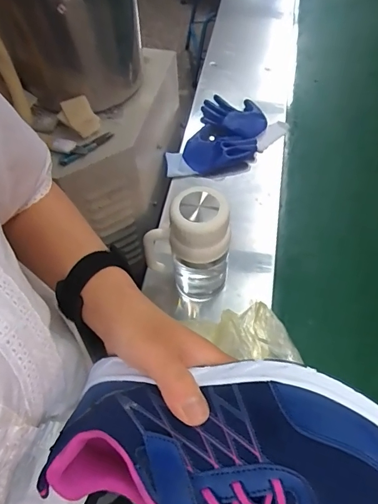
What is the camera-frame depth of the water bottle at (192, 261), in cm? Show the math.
Edge pixels: (188, 188), (188, 319)
Actual size across the view ≈ 22.1 cm
Size in pixels = 319 − 188 = 131 px
Focal length ≈ 390 px
Distance from the camera = focal length × actual size ÷ size in pixels = 390 × 22.1 ÷ 131 = 65.8 cm
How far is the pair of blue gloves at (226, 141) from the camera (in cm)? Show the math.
Edge pixels: (167, 176), (287, 126)
Actual size across the view ≈ 31.1 cm
Size in pixels = √((287 − 167)² + (176 − 126)²) = 130 px
Distance from the camera = focal length × actual size ÷ size in pixels = 390 × 31.1 ÷ 130 = 93.3 cm
